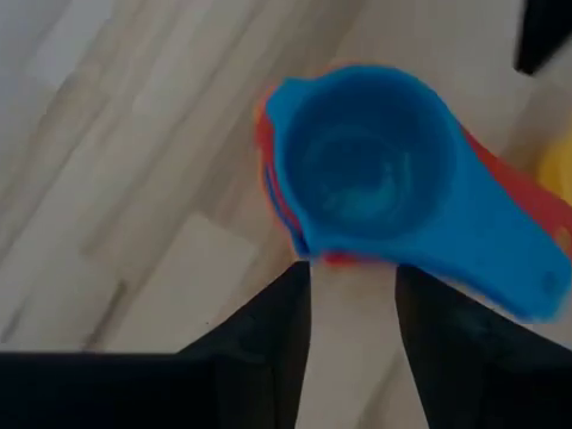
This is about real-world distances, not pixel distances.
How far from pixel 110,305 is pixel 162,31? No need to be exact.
approx. 15 cm
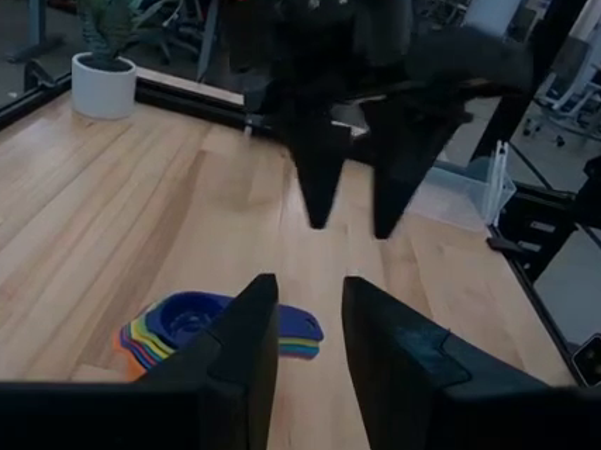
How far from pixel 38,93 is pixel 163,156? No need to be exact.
approx. 23 cm
